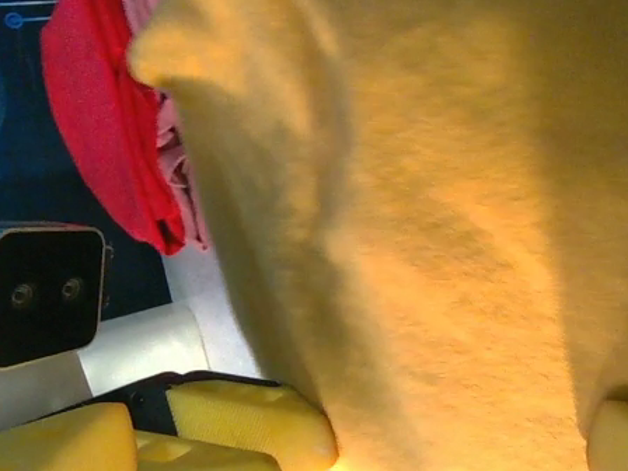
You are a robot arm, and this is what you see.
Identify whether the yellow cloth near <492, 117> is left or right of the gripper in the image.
Compared with the jaws, the yellow cloth near <492, 117> is off to the right.

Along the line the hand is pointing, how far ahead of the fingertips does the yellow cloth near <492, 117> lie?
For the fingertips to be even with the yellow cloth near <492, 117>, the arm must advance 0.025 meters.

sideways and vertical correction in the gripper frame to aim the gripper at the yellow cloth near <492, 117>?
In gripper coordinates, pointing the fingers straight at the yellow cloth near <492, 117> calls for a shift of 0.023 meters to the right and 0.047 meters up.

